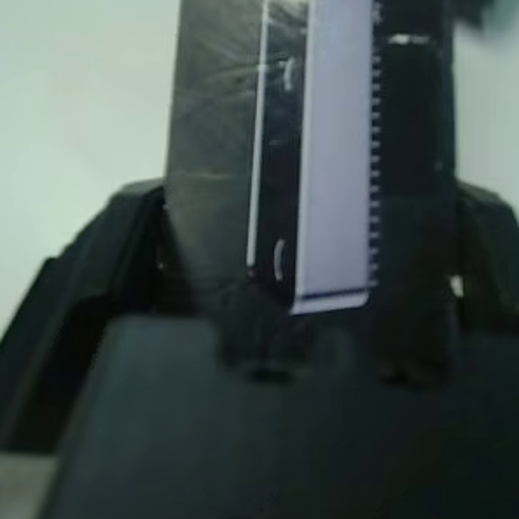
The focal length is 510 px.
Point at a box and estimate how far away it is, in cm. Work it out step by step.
Position in the image: (313, 144)
Edges: (173, 103), (451, 103)
Size in the image = 451 - 173 = 278 px
True size: about 5.5 cm
Distance = focal length * true size / size in the image = 510 * 5.5 / 278 = 10.1 cm
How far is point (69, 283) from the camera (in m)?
0.078
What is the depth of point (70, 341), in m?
0.070
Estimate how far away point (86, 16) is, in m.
0.163
